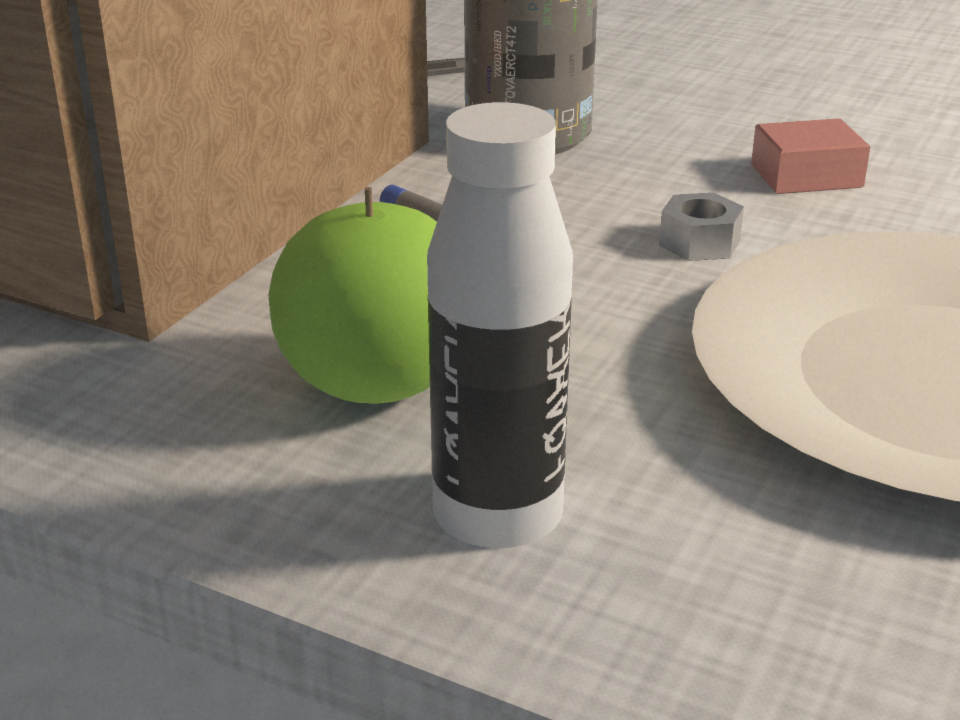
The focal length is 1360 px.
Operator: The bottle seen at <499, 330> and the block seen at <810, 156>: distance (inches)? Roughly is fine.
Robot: 12 in or so.
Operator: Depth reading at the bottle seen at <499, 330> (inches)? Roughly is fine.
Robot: Its depth is about 15 in.
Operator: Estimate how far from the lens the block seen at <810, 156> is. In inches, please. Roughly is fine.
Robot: The depth is 25 in.
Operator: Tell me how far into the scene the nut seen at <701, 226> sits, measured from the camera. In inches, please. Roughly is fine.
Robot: Approximately 23 in.
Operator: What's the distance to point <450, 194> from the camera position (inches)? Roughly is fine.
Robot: Its depth is about 15 in.
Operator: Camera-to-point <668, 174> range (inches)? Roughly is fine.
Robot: I'd estimate 26 in.
